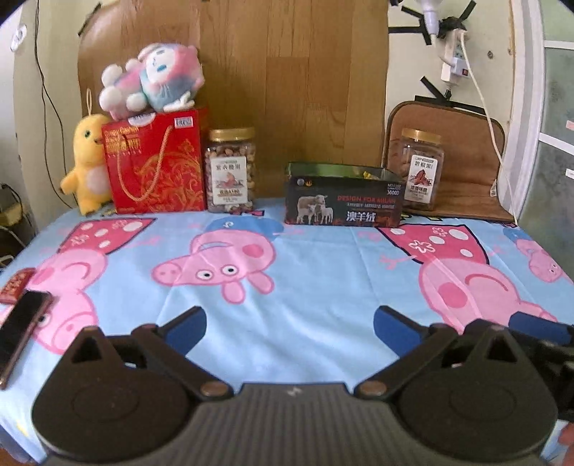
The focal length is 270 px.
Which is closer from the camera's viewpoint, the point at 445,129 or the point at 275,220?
the point at 275,220

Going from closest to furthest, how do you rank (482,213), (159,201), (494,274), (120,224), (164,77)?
(494,274) → (164,77) → (120,224) → (159,201) → (482,213)

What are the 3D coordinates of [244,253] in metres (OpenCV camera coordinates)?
(-0.067, 0.009, 0.363)

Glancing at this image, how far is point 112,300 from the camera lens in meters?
0.26

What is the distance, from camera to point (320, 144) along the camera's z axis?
0.57 metres

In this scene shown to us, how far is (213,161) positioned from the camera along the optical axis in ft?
1.43

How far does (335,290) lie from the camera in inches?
11.83

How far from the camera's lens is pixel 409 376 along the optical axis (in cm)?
6.1

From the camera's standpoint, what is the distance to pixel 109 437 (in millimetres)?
35

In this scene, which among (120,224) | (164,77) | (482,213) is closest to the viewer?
(164,77)

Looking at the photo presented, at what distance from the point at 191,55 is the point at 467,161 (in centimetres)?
69.0

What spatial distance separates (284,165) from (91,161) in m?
0.43

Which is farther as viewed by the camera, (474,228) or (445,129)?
(445,129)

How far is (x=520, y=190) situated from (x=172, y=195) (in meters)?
0.86

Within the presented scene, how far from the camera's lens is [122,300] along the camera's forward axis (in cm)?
26.4

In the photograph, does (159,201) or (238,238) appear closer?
(238,238)

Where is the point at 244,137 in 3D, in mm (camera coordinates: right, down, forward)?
(-88, -195, 441)

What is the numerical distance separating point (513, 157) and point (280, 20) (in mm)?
694

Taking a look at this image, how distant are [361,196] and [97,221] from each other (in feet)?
1.69

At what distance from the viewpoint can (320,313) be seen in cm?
26.9

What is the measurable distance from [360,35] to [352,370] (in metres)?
0.61

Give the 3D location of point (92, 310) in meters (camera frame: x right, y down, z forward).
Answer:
(-0.237, 0.076, 0.243)

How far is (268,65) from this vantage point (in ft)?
1.54
